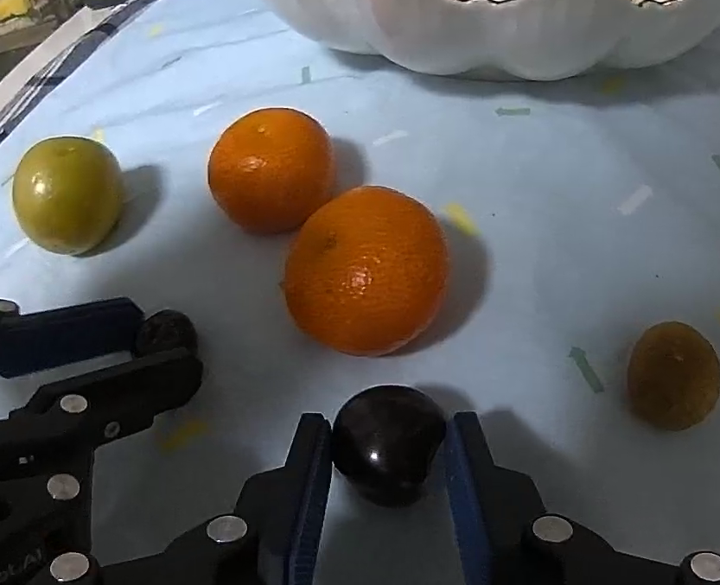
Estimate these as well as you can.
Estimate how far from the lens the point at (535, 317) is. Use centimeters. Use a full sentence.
The range from the camera to the point at (535, 317) is 14.9 cm.

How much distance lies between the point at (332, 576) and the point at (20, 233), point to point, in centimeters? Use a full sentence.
A straight line from the point at (332, 576) to the point at (20, 233) would be 20.6 cm long.

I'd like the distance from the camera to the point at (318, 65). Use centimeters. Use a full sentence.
From the viewpoint of this photo, the point at (318, 65) is 24.7 cm away.

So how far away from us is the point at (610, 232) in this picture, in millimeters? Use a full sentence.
Relative to the camera, the point at (610, 232) sits at a depth of 161 mm.

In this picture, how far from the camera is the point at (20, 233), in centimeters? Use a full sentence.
From where the picture was taken, the point at (20, 233) is about 21.4 cm away.

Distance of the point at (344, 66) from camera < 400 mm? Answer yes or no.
yes

